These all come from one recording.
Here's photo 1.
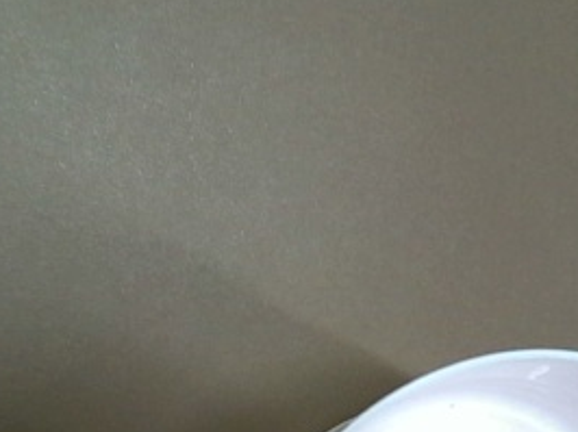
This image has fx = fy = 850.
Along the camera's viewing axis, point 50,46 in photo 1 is 0.236 m out.
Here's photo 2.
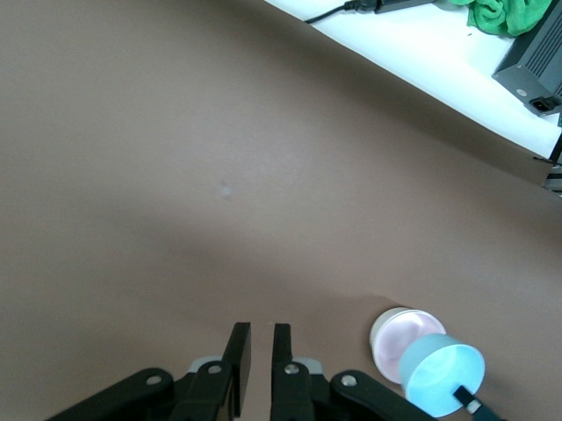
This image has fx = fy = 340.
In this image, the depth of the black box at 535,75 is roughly 0.504 m.
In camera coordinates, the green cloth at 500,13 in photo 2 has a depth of 0.519 m.
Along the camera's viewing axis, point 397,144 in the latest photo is 0.549 m out.
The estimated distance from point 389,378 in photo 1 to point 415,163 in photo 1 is 0.064 m.
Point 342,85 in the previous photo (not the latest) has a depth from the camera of 0.251 m.
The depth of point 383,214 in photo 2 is 0.555 m.
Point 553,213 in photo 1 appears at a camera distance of 0.261 m.
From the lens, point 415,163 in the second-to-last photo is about 0.254 m away.
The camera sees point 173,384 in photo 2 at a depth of 0.115 m.
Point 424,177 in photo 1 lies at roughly 0.254 m from the camera.
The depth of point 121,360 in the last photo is 0.513 m.
